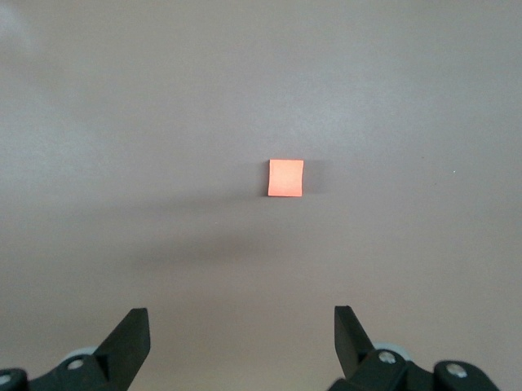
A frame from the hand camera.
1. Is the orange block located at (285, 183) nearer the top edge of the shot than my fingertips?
Yes
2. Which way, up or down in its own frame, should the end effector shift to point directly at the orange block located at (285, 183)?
Up
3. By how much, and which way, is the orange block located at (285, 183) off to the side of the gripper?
Right by 54 mm
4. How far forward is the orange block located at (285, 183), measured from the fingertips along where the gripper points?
396 mm
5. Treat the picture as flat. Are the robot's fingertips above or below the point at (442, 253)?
Below
